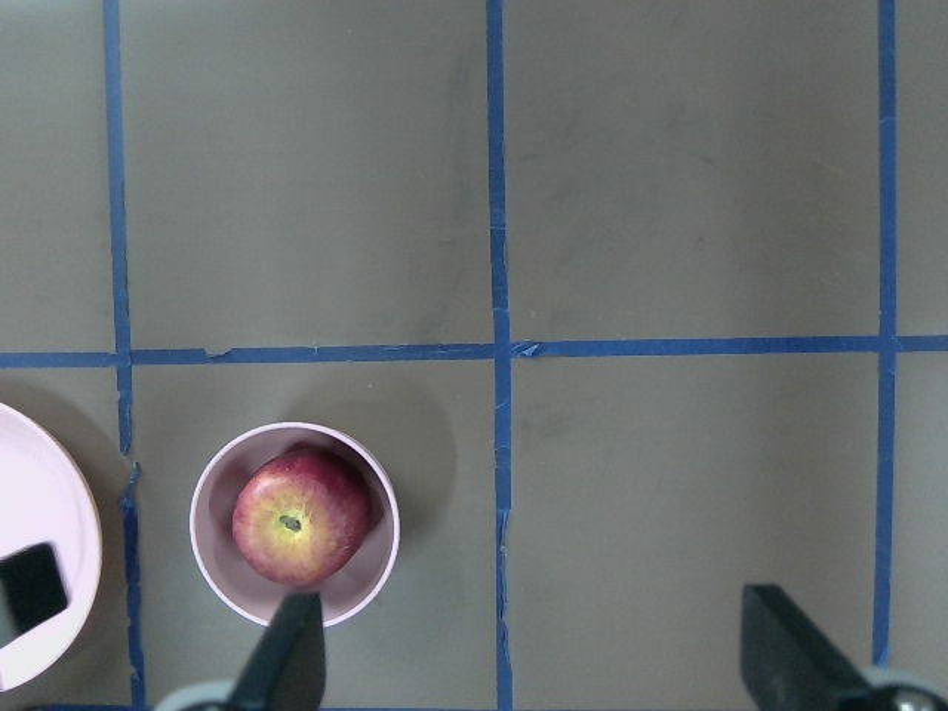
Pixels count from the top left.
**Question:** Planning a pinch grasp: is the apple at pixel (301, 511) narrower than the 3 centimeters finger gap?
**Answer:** no

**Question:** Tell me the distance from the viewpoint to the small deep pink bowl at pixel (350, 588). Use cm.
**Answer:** 40.5 centimeters

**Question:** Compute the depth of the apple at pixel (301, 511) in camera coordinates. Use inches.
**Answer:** 14.7 inches

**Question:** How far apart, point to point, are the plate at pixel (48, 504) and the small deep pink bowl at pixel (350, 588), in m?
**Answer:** 0.211 meters

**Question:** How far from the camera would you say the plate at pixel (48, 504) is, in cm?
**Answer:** 44.3 centimeters

